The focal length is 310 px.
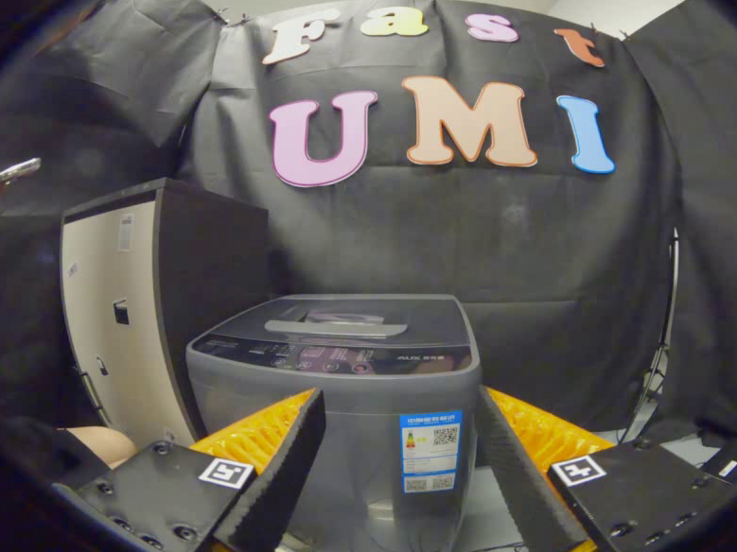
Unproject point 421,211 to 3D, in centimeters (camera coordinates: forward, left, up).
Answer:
(72.4, -12.7, 18.2)

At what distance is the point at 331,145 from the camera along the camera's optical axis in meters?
0.752

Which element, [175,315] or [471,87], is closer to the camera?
[175,315]

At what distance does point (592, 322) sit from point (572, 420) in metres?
0.372

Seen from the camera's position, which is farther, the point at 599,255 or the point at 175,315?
the point at 599,255

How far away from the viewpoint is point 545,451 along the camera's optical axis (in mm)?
79

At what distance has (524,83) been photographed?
648 millimetres

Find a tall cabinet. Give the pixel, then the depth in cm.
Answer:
[149,301], 35.2 cm

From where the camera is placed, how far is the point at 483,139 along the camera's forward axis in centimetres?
68.0

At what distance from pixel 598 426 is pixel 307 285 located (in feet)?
3.470

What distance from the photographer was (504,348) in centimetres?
70.6

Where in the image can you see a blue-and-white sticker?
(429, 452)

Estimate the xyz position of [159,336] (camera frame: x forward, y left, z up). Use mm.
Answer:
(353, 306, -100)

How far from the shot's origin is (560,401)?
0.685 m

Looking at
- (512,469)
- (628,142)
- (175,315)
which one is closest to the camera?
(512,469)

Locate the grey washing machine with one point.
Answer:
(334,423)

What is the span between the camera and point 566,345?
2.225ft

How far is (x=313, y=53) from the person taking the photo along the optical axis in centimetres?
74.5

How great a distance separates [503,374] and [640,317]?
1.587 ft

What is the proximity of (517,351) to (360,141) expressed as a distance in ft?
2.484
